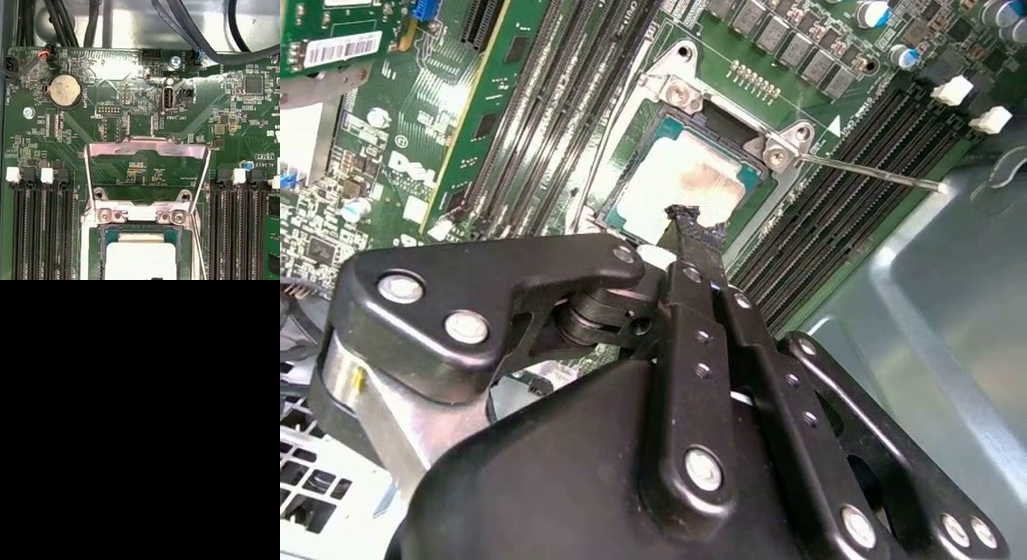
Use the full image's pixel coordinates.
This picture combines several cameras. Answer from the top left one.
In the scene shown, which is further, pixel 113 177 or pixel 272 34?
pixel 272 34

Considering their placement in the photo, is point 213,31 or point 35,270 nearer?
point 35,270

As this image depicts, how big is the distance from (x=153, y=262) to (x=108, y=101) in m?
0.105

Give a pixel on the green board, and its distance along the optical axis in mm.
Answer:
(114, 116), 213 mm

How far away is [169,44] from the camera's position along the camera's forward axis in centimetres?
23.4

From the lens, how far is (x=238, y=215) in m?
0.205

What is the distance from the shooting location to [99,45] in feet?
0.764

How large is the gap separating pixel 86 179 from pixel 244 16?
15.9cm

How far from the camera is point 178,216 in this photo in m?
0.203

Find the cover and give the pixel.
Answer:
(147, 149)

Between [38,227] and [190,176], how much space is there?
102mm

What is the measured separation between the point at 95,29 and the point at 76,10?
19mm

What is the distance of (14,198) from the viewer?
20.1 cm

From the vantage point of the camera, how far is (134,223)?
0.203 metres

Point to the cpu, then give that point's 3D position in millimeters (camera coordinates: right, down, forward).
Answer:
[135,260], at (-3, 74, 195)

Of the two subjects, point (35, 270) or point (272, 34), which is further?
point (272, 34)

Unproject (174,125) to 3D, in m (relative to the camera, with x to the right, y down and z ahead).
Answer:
(0.022, -0.009, 0.214)

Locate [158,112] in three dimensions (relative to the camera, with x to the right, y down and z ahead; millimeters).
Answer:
(12, -18, 214)

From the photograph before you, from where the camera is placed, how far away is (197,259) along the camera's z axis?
0.203 m

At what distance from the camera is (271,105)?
0.218 meters
